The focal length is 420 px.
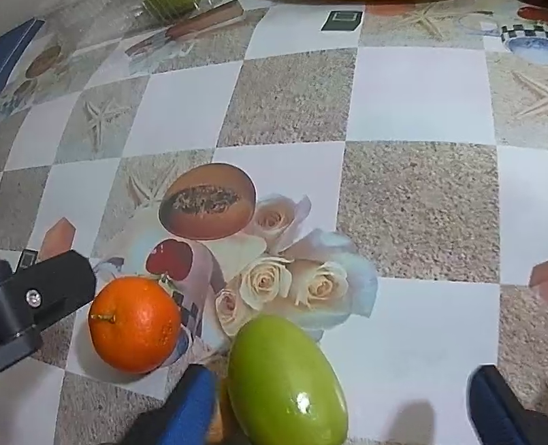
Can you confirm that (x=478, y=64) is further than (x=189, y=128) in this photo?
No

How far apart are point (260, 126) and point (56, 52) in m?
0.279

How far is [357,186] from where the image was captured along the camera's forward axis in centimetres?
17.1

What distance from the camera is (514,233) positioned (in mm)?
140

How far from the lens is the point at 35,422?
18.1 centimetres

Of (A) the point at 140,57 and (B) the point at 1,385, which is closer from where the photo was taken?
(B) the point at 1,385

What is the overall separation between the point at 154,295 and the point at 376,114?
123mm

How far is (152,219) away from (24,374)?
0.390 ft

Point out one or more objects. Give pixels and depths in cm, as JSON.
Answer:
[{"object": "glossy checkered oilcloth table", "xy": [423, 216], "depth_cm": 15.6}]

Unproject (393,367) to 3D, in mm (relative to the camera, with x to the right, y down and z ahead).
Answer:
(42, 51, 137)

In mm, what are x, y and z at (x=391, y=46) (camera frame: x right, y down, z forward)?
(57, -93, 198)

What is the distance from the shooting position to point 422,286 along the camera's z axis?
0.145 meters

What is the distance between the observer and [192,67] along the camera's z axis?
0.242m

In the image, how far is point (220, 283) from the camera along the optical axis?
0.575ft

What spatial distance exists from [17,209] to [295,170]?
20.2 cm

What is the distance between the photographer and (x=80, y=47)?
32.6cm

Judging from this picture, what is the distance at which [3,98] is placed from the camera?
1.144 ft

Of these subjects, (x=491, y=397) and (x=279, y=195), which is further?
(x=279, y=195)
